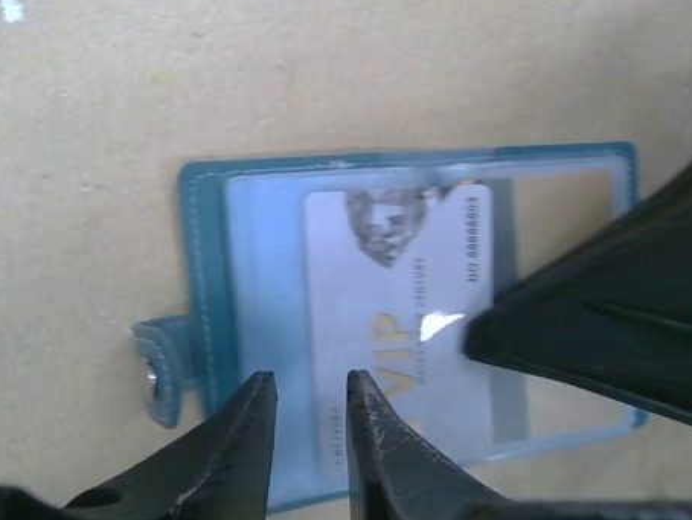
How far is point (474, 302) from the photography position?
183 millimetres

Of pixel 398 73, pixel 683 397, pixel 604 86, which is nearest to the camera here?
pixel 683 397

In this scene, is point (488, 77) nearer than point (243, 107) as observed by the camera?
No

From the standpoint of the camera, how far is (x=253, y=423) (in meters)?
0.110

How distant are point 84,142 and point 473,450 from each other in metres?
0.152

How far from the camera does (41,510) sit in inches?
1.48

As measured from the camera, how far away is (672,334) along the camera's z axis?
15.2 cm

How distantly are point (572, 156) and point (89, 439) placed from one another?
17.2 centimetres

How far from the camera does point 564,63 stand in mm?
204

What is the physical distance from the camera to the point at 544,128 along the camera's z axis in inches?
7.96

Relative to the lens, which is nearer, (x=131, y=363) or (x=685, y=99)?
(x=131, y=363)

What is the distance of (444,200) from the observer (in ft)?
0.579

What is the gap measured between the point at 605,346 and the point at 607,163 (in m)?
0.073

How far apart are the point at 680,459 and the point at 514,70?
0.541ft

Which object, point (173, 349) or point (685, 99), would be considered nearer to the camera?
point (173, 349)

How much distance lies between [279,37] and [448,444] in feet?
0.444

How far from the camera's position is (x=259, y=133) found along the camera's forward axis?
6.67 inches

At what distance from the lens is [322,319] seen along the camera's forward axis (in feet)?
0.550

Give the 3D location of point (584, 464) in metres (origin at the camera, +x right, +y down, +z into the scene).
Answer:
(0.088, 0.075, 0.215)

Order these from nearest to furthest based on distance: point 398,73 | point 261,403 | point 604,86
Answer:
point 261,403 → point 398,73 → point 604,86

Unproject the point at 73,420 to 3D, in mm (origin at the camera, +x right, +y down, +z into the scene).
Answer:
(-73, 43, 155)

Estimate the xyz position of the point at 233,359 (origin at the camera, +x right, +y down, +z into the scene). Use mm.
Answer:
(-31, 28, 163)

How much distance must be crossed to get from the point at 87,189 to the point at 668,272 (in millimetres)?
151
